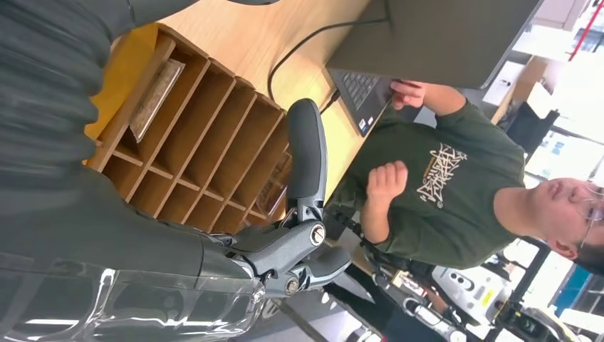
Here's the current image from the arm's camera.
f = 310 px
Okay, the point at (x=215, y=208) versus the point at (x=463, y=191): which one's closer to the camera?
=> The point at (x=215, y=208)
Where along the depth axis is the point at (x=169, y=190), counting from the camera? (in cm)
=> Around 24.8 cm
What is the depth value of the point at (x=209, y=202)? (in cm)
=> Around 28.5 cm
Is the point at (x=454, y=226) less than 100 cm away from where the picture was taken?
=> Yes
